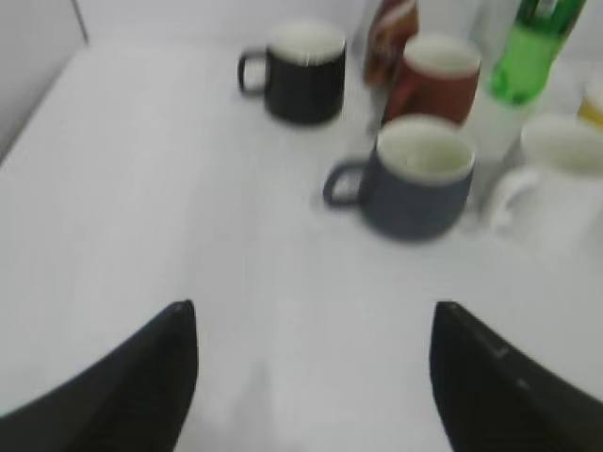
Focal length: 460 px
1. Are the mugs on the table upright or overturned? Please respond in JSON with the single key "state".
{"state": "upright"}
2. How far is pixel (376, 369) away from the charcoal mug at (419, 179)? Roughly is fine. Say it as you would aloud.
Fourteen centimetres.
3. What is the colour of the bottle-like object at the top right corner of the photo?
The object is green.
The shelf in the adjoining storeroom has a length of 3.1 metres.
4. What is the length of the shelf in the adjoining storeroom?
The shelf in the adjoining storeroom is 3.1 metres long.
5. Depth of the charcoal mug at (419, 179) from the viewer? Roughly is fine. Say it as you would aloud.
Thirty-four centimetres.
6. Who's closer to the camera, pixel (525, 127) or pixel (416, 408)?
Pixel (416, 408).
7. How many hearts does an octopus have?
Three hearts
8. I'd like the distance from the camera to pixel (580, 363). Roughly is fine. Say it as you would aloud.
Thirty-three centimetres.
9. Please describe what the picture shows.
The picture is a blurry view of several mugs and some bottle-like objects on a pale surface, with two dark gripper fingers visible at the bottom.
